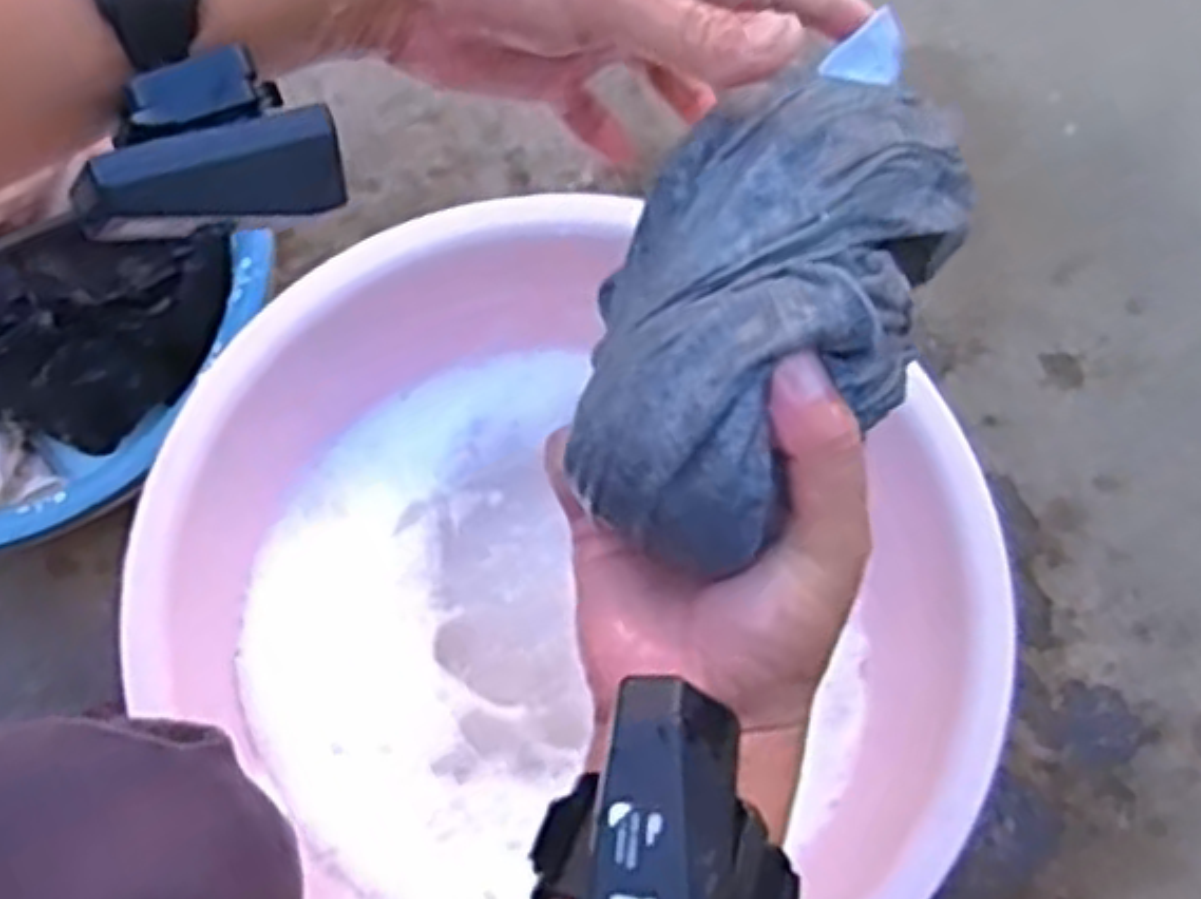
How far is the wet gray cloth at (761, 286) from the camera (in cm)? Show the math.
Opposite edges: (894, 19), (642, 556)
Real span ≈ 17.8 cm
Span in pixels = √((894 − 642)² + (556 − 19)²) = 593 px
Focal length ≈ 1260 px
Distance = focal length × real span ÷ span in pixels = 1260 × 17.8 ÷ 593 = 37.8 cm
